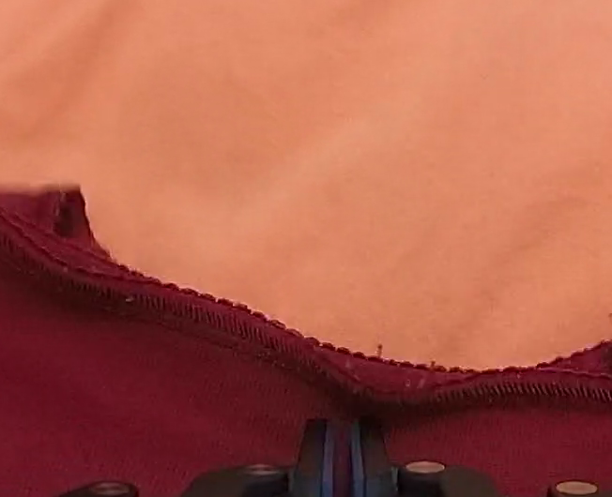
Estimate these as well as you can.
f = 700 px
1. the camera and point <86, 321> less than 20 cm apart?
yes
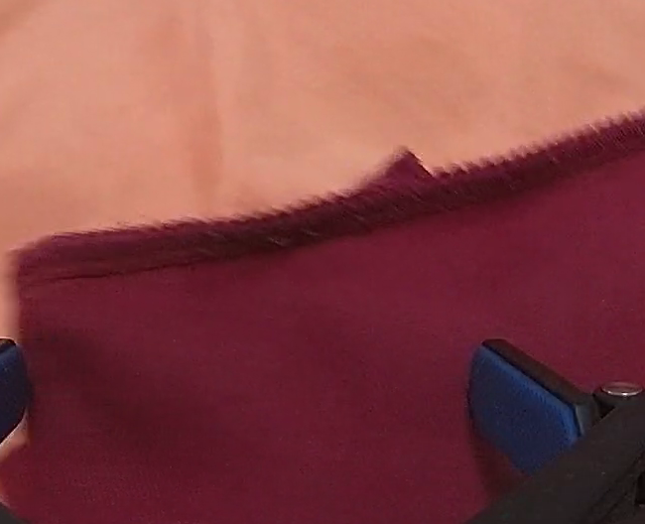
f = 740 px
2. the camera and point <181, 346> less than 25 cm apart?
yes
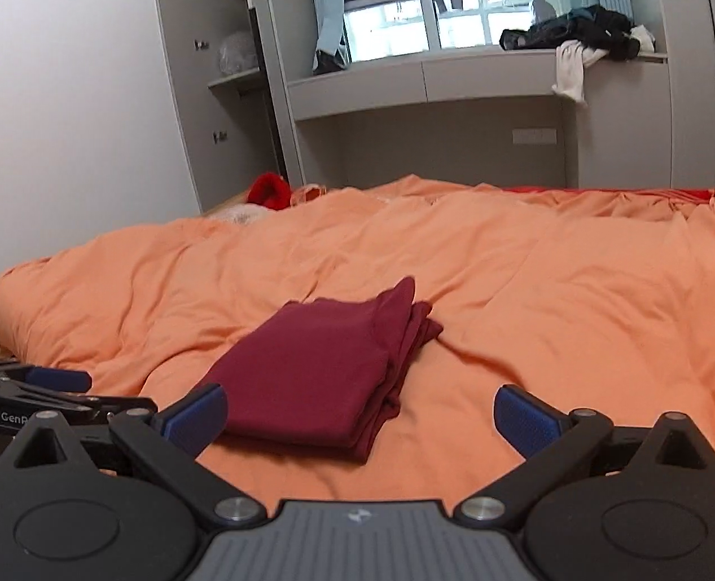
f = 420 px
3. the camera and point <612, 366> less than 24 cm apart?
no
